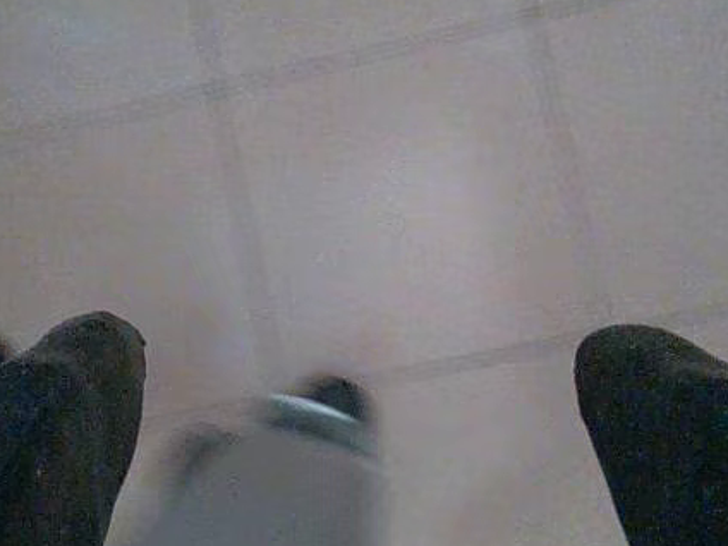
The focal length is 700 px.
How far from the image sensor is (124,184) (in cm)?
62.8

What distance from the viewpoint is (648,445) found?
0.083 metres

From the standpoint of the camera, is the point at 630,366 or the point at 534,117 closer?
the point at 630,366

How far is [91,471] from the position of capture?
7.5 centimetres

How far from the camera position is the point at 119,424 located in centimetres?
8.7

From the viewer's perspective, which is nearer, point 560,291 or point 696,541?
point 696,541

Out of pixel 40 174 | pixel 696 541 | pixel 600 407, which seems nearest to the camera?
pixel 696 541

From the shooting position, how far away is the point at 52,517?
64 millimetres

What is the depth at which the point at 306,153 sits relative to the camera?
64.5 cm

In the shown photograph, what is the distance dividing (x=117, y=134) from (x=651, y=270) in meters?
0.503

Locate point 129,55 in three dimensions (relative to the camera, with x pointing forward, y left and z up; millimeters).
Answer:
(635, 216, 200)

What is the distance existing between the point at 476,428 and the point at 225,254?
0.908ft

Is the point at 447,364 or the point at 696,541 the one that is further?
the point at 447,364

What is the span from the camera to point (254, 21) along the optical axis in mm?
651

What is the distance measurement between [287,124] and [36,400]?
1.968 ft

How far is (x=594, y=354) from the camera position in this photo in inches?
3.93

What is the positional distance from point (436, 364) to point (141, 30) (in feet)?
1.348

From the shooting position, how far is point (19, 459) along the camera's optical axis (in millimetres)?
60

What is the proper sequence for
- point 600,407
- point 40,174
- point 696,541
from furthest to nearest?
point 40,174 > point 600,407 > point 696,541

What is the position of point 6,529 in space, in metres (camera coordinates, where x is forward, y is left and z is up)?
(0.056, 0.031, -0.022)

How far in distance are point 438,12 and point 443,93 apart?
0.249ft

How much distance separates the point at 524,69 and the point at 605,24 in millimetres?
86

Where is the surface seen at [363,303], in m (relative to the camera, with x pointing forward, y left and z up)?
(0.635, 0.002, -0.028)
